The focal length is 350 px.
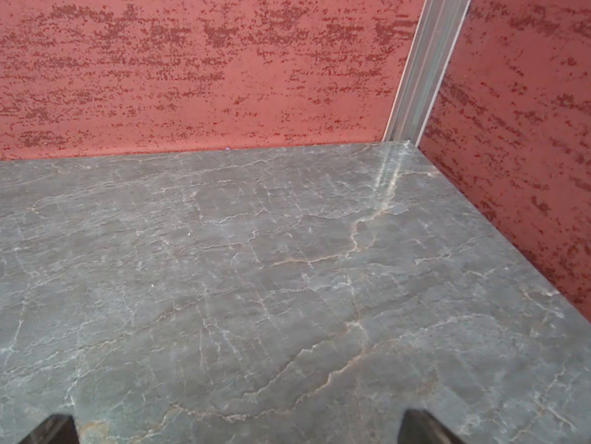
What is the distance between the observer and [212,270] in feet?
0.91

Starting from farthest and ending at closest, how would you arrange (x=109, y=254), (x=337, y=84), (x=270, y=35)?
1. (x=337, y=84)
2. (x=270, y=35)
3. (x=109, y=254)

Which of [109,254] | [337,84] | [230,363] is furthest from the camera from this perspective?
[337,84]

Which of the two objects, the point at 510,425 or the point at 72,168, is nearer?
the point at 510,425

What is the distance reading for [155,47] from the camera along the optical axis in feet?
1.23

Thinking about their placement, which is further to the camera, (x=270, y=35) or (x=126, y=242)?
(x=270, y=35)

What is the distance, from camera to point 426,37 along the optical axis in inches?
17.90

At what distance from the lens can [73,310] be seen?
228 millimetres

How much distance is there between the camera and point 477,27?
1.386ft

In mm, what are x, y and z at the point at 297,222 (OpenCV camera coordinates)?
(-1, 1, 339)

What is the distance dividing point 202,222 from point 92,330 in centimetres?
13.3

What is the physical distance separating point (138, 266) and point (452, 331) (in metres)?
0.24

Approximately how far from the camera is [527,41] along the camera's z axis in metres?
0.38

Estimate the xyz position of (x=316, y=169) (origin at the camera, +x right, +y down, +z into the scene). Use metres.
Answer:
(0.020, -0.055, 0.413)

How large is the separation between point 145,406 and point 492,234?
1.095 feet

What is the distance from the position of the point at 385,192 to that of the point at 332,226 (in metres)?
0.09

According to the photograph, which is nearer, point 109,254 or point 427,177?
point 109,254

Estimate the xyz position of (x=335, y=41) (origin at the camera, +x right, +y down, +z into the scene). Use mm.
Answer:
(43, -200, 439)

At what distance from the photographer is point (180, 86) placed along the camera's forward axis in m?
0.40

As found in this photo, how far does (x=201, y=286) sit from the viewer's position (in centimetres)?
26.4

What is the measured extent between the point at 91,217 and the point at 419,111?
1.362 ft

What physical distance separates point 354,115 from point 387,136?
57 millimetres

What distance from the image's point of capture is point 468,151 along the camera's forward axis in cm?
44.0
